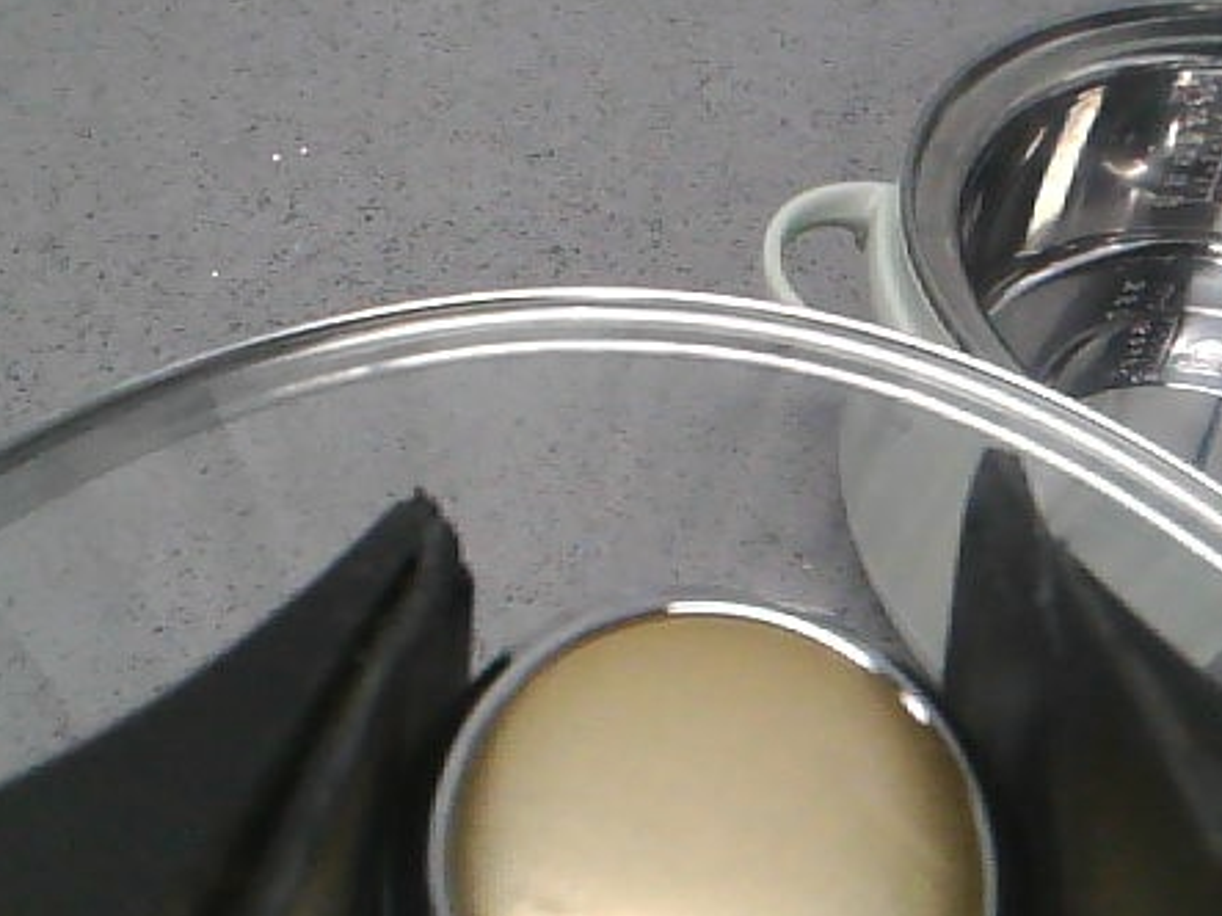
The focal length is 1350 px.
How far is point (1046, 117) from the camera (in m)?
0.413
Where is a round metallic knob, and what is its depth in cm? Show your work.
Pixel: (710, 818)
Endpoints: (434, 815), (983, 815)
Span in pixels = 983 - 434 = 549 px
Actual span ≈ 3.9 cm
Distance from the camera = focal length * actual span / span in pixels = 1350 * 3.9 / 549 = 9.6 cm
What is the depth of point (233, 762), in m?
0.077
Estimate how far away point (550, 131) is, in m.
0.603
